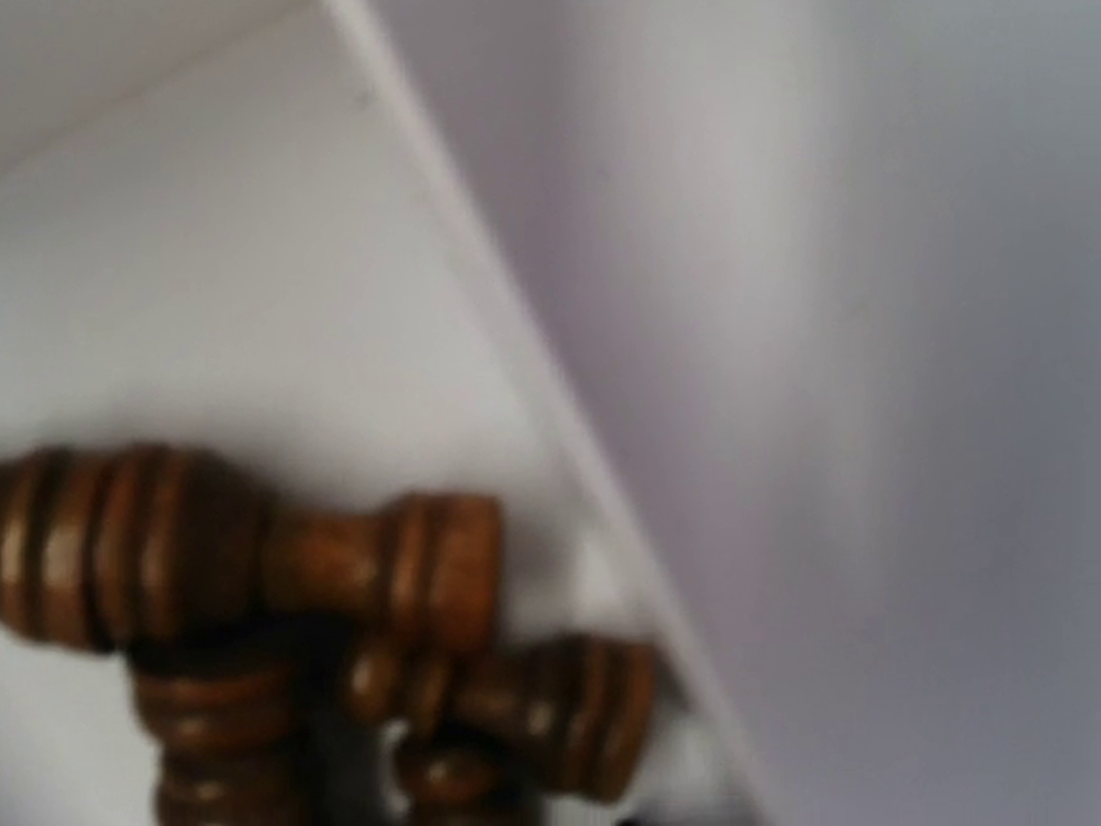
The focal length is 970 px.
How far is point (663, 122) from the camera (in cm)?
8.0
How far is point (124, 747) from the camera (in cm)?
8.6
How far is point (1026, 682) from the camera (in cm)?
9.6
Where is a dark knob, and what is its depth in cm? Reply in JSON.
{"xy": [566, 701], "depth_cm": 8.0}
